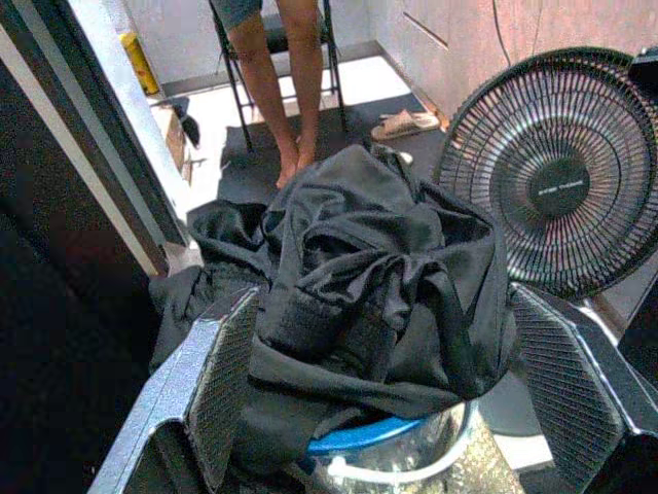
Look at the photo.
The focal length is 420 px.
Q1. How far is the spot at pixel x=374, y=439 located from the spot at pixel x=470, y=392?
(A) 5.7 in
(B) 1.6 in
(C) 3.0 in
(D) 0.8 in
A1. C

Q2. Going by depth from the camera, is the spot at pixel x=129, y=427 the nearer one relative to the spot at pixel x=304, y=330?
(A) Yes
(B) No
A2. A

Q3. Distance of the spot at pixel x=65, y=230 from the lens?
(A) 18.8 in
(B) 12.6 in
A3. B

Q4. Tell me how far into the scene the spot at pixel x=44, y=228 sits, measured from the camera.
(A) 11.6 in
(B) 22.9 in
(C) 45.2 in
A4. A

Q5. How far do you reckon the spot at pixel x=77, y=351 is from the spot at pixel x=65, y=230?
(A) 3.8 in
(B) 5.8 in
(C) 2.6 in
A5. A

